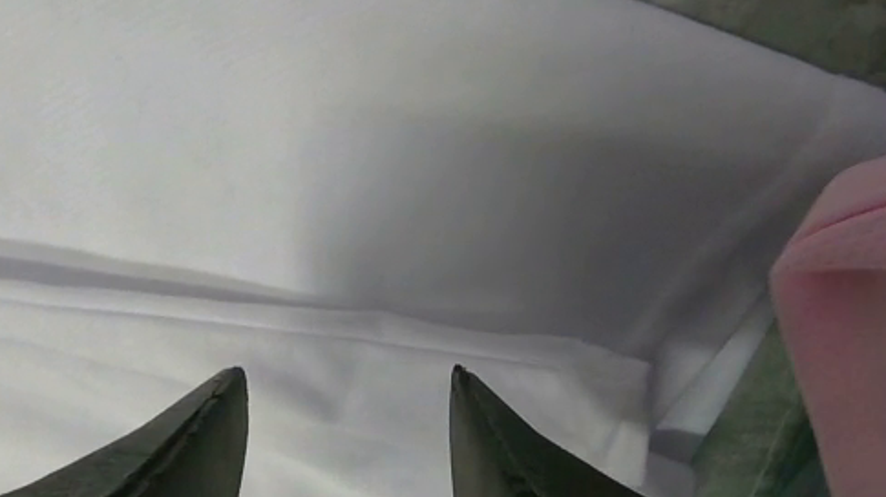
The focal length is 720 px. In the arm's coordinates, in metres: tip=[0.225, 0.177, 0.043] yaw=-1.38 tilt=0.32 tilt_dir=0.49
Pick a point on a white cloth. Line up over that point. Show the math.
White cloth: pixel (126, 130)
Going straight down, the gripper lands at: (364, 301)
Error right in the picture ≈ -0.051 m
Error up in the picture ≈ 0.043 m
Picture right, in the arm's axes = (cos(yaw), sin(yaw)) = (cos(-1.38), sin(-1.38)) = (0.190, -0.982)
Picture up, in the arm's axes = (-sin(yaw), cos(yaw)) = (0.982, 0.190)
Move = error right · picture right + error up · picture up = -0.051 · (0.190, -0.982) + 0.043 · (0.982, 0.190) = (0.033, 0.058) m
New position = tip + move = (0.225, 0.177) + (0.033, 0.058) = (0.258, 0.235) m
Length of the move = √(0.033² + 0.058²) = 0.067 m
Lined up before the move (within 0.02 m)? 0.067 ≥ 0.02, so no
